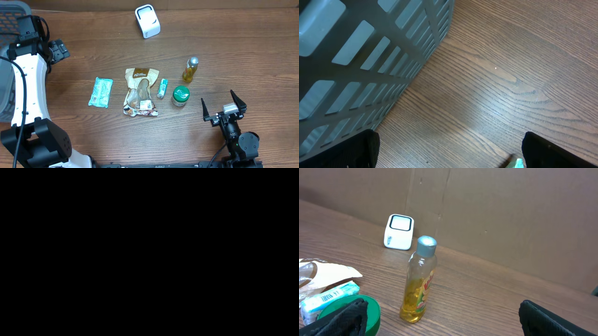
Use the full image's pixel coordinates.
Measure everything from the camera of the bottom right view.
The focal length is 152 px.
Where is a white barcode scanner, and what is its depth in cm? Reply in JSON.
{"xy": [398, 232], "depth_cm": 50.6}
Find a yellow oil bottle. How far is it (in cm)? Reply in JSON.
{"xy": [419, 282], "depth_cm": 24.6}
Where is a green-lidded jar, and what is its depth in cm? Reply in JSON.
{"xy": [373, 316], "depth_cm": 18.8}
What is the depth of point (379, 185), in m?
0.621
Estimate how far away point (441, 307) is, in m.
0.339
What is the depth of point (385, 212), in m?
0.657
